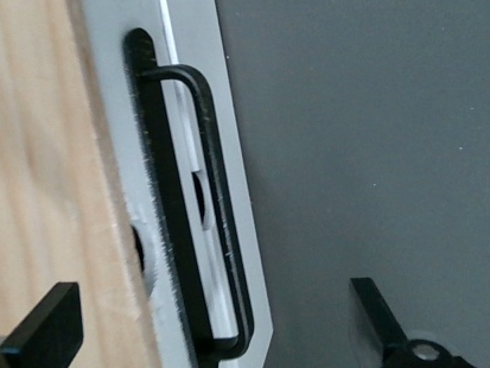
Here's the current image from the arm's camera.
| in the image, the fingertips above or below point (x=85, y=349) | above |
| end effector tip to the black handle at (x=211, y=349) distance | 11.5 cm |
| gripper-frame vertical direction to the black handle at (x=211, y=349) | down |
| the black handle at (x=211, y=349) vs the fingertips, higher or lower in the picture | lower |
